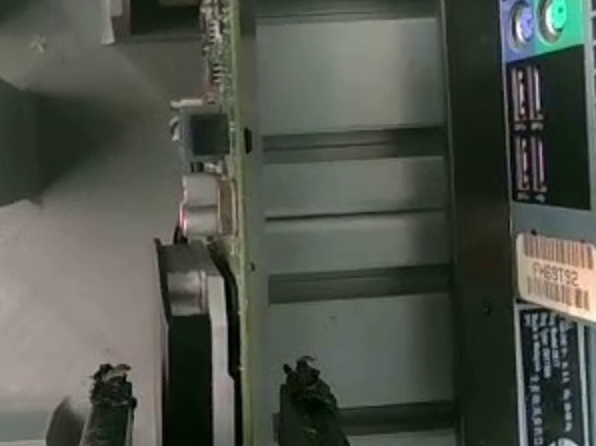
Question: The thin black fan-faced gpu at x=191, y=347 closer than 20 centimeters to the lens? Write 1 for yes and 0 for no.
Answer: 1

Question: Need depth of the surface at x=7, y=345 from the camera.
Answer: About 21.0 centimeters

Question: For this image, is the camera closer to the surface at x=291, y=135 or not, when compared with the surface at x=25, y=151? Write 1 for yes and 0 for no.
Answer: 0

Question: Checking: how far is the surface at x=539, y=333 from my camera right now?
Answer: About 22.4 centimeters

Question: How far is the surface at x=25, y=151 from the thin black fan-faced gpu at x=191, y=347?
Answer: About 7.8 centimeters

